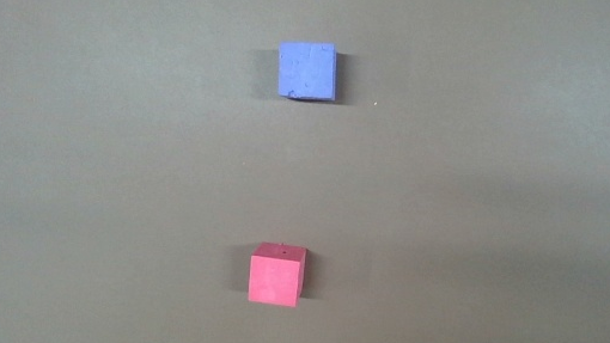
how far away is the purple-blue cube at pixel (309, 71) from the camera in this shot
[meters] 0.516 m.
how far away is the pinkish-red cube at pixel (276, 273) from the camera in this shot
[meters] 0.561 m.
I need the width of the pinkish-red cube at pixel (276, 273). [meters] 0.067 m.
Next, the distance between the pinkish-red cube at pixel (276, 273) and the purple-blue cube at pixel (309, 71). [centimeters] 23.9 cm.
